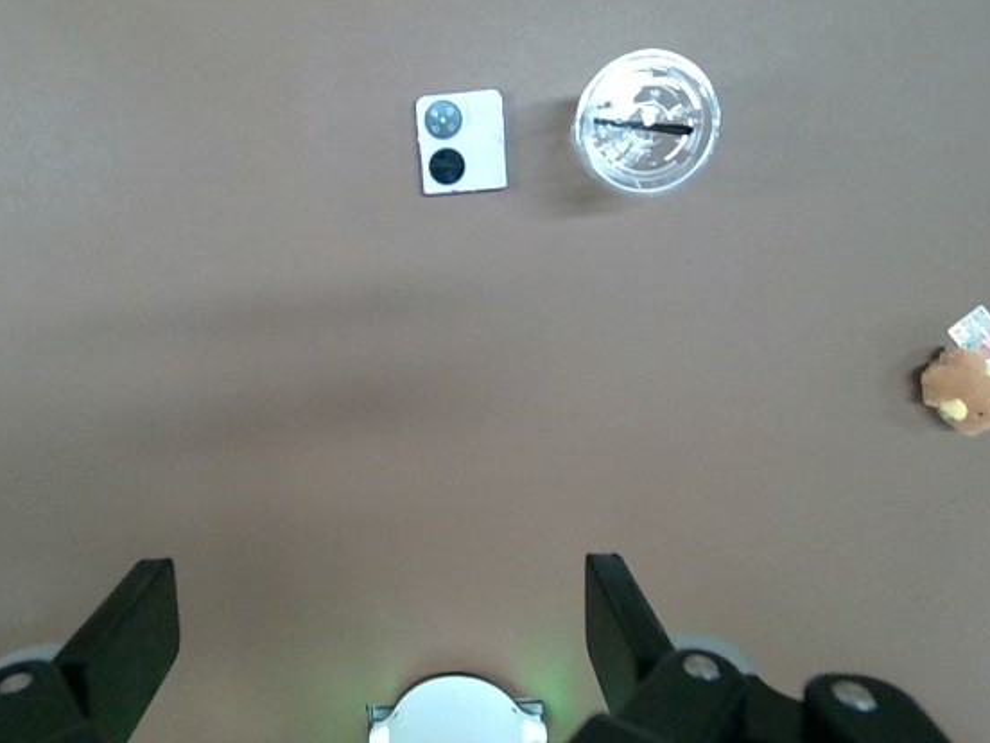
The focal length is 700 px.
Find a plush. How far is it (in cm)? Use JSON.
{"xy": [958, 383], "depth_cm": 61.5}
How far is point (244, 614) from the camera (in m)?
0.725
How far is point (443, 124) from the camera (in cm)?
61.3
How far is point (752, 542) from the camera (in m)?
0.684
